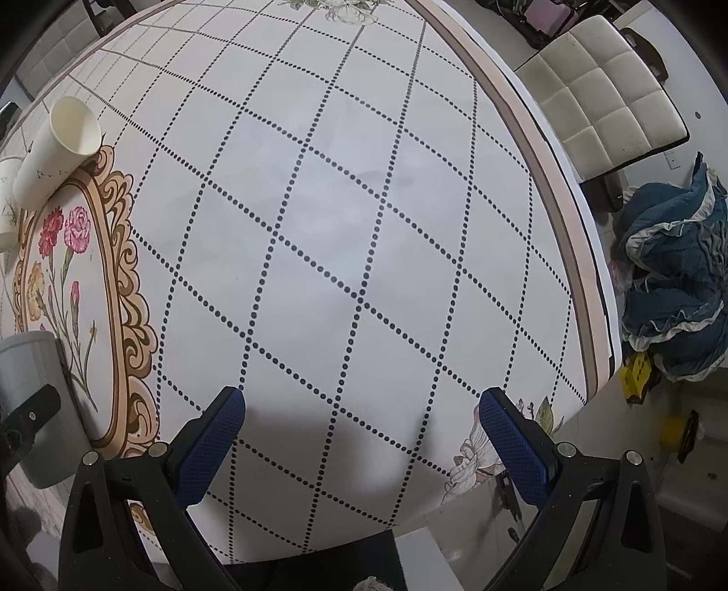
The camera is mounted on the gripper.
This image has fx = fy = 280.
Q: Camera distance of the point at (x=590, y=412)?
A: Approximately 1.069 m.
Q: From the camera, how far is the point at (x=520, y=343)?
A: Approximately 0.178 m.
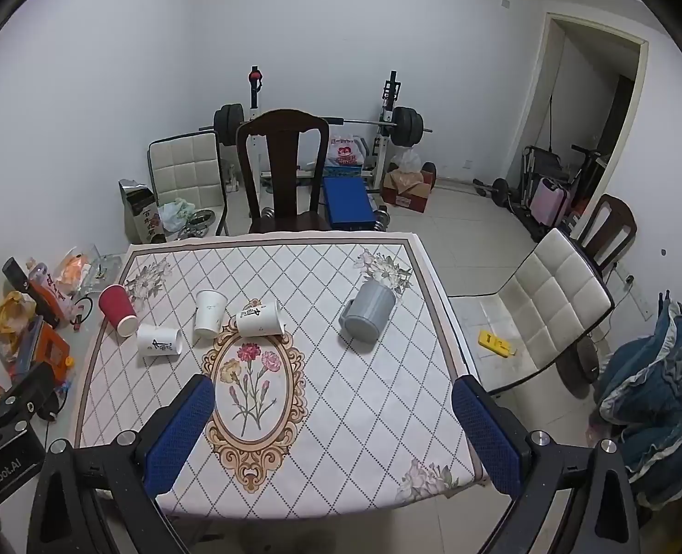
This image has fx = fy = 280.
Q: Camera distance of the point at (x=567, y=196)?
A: Approximately 1.938 m.
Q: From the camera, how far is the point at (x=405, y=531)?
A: Approximately 0.768 m.
